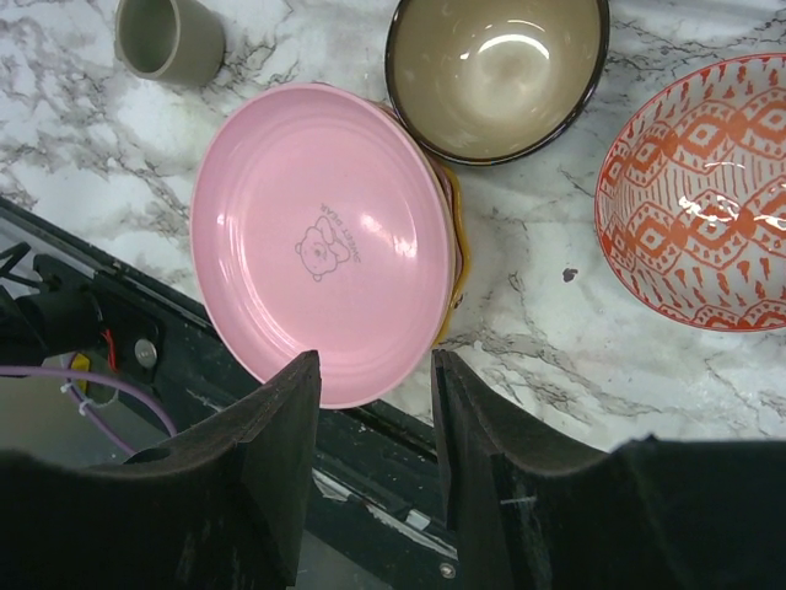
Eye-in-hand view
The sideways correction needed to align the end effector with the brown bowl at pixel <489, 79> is 6.2 centimeters right.
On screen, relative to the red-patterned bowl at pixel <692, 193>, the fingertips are lower.
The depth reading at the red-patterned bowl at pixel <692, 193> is 25.4 centimeters.
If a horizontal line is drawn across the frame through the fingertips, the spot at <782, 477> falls below it.
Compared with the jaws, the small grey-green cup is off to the left.
